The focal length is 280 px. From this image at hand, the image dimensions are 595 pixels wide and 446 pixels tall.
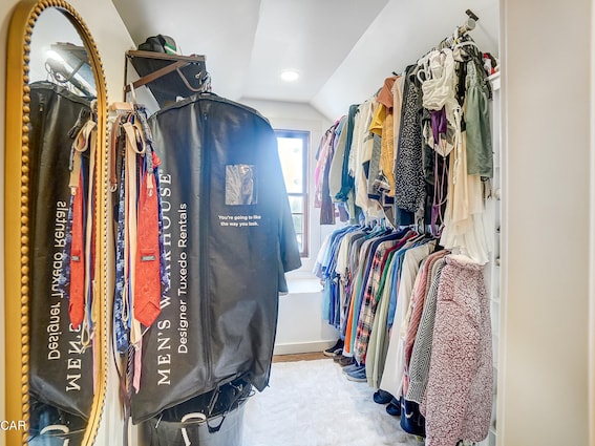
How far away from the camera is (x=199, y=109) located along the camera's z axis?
1110 millimetres

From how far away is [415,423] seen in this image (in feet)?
5.36

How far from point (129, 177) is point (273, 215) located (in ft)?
1.83

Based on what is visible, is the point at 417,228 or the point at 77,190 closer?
the point at 77,190

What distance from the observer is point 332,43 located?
72.2 inches

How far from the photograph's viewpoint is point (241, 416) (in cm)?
129

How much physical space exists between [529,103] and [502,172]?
0.51 ft

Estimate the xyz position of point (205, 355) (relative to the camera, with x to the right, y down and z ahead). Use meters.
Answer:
(-0.37, 0.52, 1.09)

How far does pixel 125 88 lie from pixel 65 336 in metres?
0.90

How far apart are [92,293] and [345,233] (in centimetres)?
201

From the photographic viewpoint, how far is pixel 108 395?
89 cm

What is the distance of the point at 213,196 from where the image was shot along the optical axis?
112cm

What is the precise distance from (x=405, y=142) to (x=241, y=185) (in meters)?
0.85

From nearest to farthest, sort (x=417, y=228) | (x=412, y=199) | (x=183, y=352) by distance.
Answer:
(x=183, y=352)
(x=412, y=199)
(x=417, y=228)

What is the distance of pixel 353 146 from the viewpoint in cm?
195

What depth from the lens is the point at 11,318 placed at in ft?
1.42

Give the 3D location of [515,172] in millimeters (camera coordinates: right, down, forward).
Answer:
(506, -117, 686)

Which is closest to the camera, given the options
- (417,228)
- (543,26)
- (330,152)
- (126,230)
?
(543,26)

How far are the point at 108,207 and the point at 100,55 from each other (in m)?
0.47

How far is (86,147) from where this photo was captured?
2.37 ft

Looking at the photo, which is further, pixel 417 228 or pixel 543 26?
pixel 417 228

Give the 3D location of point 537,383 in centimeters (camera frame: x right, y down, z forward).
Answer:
(52, 35, 64)

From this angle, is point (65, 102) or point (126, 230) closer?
point (65, 102)
